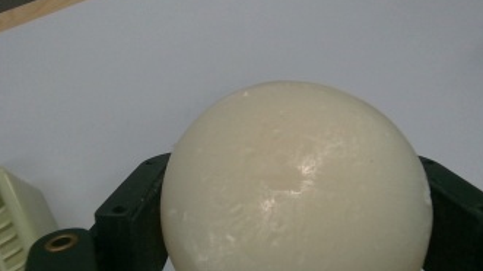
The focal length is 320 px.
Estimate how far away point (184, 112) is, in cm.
24.5
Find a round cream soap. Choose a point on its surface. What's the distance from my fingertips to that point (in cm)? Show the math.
Where the fingertips would meet: pixel (278, 175), depth ~ 11.4 cm
Round cream soap: pixel (296, 204), depth ~ 6.7 cm
Ahead = object depth - fingertip depth = 6.7 - 11.4 = -4.7 cm
Right of the fingertips ~ 0.0 cm
Down from the fingertips ~ 0.3 cm
Straight-line distance = sqrt(ahead**2 + right**2 + down**2) = sqrt((-4.7)**2 + 0.0**2 + 0.3**2) = 4.7 cm
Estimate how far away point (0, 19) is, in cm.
33.9
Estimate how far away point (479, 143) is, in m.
0.23
